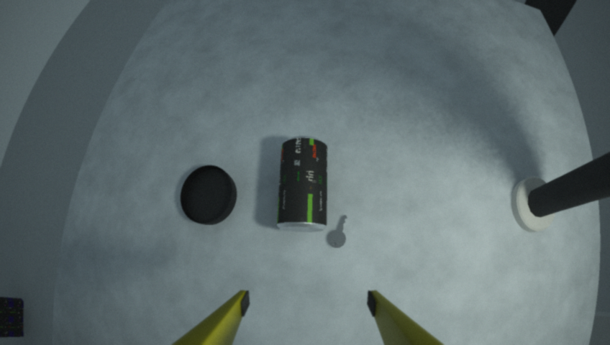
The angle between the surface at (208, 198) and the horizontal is 0°.
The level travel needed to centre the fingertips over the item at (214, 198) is 0.227 metres.
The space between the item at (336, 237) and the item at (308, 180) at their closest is 0.014 metres.
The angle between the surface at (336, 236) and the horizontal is 0°.
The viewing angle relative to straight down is 21°.
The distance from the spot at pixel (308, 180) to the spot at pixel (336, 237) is 0.095 metres.
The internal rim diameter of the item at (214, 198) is 0.093 metres.
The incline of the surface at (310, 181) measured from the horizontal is 26°.
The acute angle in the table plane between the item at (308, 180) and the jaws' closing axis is 88°.
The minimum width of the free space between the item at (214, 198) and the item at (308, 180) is 0.077 metres.
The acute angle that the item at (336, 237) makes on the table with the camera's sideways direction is 85°.
